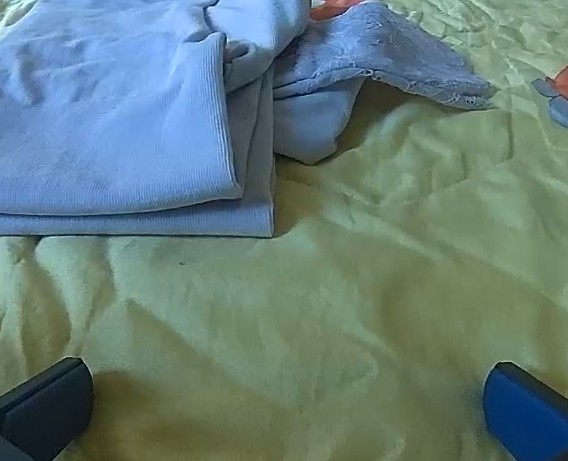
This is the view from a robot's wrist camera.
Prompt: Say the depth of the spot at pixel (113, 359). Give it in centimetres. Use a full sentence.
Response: Looking through the camera, the spot at pixel (113, 359) is about 15.2 centimetres away.

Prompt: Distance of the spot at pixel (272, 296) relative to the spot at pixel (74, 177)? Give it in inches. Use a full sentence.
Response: The Euclidean distance from the spot at pixel (74, 177) to the spot at pixel (272, 296) measures 3.1 inches.

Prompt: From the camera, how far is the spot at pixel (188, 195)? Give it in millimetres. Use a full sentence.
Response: The range from the camera to the spot at pixel (188, 195) is 180 millimetres.

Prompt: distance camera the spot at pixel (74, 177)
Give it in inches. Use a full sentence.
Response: The distance between the lens and the spot at pixel (74, 177) is 7.4 inches.

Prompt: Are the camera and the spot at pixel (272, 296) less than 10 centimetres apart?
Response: No.

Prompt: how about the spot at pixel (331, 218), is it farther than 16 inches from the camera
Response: No.

